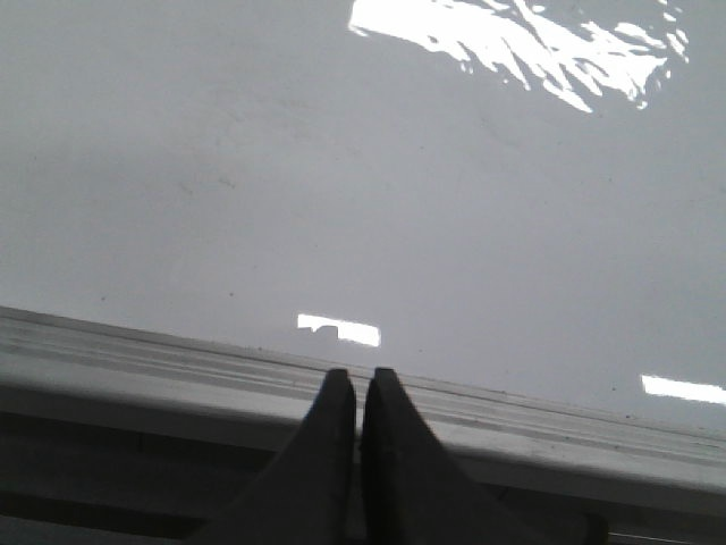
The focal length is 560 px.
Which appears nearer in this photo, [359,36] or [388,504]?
[388,504]

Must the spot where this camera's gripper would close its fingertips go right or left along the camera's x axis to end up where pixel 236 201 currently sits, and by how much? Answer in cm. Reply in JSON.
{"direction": "left", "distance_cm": 4.5}

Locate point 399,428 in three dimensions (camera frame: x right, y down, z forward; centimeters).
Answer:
(0.6, 2.8, 8.8)

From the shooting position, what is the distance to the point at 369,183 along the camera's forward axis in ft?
0.69

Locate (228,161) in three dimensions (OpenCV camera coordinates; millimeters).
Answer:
(-49, -32, 203)

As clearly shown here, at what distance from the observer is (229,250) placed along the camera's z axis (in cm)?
19.2

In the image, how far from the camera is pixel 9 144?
7.32 inches

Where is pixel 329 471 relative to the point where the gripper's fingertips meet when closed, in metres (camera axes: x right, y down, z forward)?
(-0.004, -0.003, -0.041)

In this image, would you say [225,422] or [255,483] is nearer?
[255,483]

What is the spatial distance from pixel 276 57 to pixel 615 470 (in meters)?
0.19

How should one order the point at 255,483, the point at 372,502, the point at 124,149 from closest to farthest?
the point at 255,483, the point at 372,502, the point at 124,149

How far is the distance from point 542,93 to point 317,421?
19.2 centimetres

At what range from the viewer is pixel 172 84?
0.677 feet

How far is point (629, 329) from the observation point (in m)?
0.22

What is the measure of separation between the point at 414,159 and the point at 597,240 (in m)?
0.08

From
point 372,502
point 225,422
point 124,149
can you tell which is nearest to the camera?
point 372,502

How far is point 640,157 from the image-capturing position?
23.8 cm

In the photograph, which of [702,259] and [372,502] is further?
[702,259]

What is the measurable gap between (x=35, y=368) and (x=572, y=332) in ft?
0.57

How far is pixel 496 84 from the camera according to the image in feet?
0.76

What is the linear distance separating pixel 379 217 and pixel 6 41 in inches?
5.62

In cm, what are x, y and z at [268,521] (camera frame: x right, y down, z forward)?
(-1.1, 3.1, 6.4)

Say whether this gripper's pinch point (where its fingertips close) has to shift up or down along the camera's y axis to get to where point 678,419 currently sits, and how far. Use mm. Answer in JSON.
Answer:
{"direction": "down", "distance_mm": 28}

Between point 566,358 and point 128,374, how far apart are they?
14.7 centimetres

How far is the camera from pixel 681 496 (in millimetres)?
188

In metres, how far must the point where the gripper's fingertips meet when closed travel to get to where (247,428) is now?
0.05

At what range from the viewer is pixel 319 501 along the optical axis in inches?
2.70
